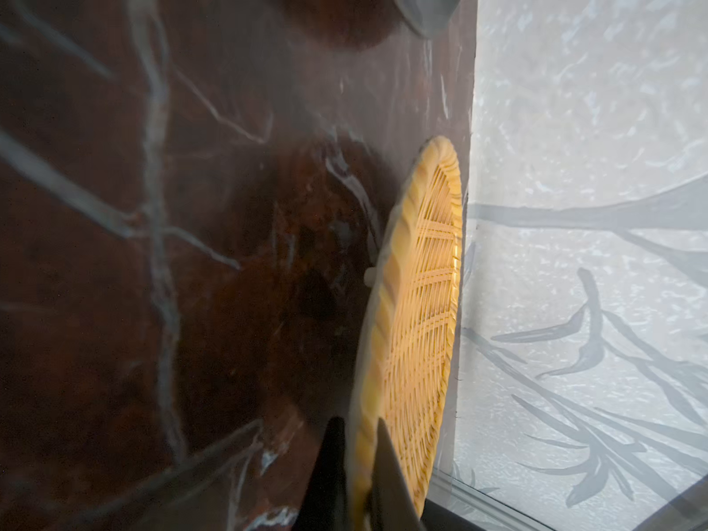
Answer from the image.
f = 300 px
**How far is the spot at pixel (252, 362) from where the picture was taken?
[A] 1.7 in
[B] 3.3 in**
[B]

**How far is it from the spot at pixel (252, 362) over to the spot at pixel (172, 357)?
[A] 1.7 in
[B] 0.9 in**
[B]

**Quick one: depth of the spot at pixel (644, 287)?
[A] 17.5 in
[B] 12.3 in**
[B]

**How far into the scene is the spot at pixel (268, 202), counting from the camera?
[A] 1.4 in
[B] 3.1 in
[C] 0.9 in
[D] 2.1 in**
[B]

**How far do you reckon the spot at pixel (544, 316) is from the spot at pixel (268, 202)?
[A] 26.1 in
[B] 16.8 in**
[B]

